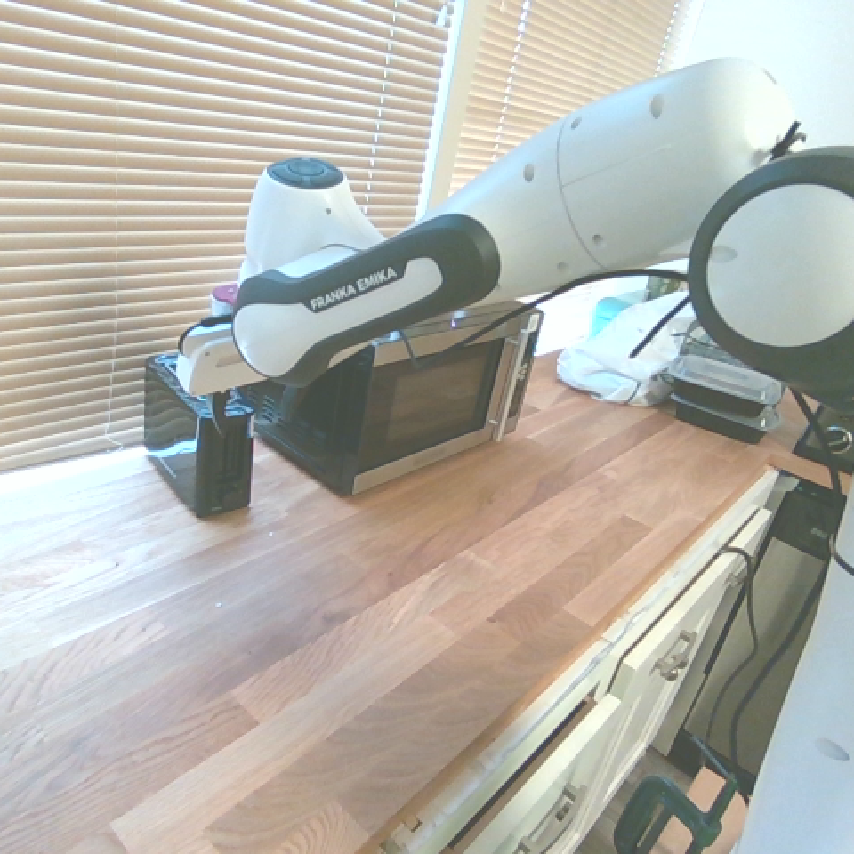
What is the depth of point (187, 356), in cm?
71.9
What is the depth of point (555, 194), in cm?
43.3
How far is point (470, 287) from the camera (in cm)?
46.6
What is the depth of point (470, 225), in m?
0.46
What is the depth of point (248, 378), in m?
0.78
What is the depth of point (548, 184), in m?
0.44
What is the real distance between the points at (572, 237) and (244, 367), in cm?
41.6
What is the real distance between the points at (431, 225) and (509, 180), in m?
0.06
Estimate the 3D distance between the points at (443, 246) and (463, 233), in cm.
1.5
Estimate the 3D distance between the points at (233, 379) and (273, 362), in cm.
20.3
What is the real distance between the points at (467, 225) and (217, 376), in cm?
37.5
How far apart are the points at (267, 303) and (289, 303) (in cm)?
2.1
